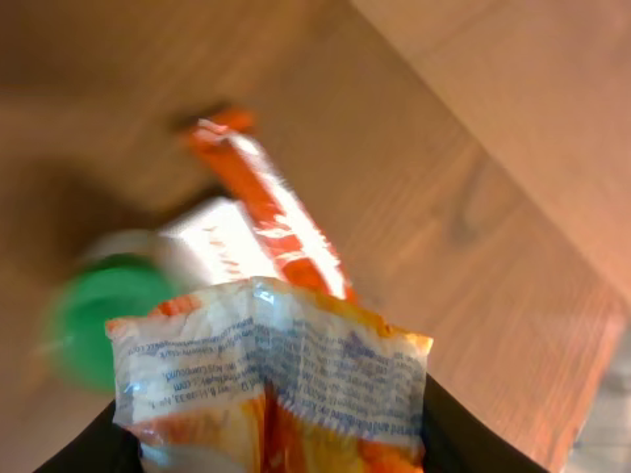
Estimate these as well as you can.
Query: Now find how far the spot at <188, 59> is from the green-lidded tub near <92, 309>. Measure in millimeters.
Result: Measured point to point, the green-lidded tub near <92, 309> and the spot at <188, 59> are 202 mm apart.
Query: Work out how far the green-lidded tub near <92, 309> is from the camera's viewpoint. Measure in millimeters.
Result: The green-lidded tub near <92, 309> has a depth from the camera of 200 mm.
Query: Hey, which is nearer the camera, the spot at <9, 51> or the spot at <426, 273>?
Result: The nearer to the camera, of the spot at <9, 51> and the spot at <426, 273>, is the spot at <9, 51>.
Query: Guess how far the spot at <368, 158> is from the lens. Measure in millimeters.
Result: The spot at <368, 158> is at a depth of 375 mm.
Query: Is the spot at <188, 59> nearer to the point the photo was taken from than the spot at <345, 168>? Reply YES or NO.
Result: YES
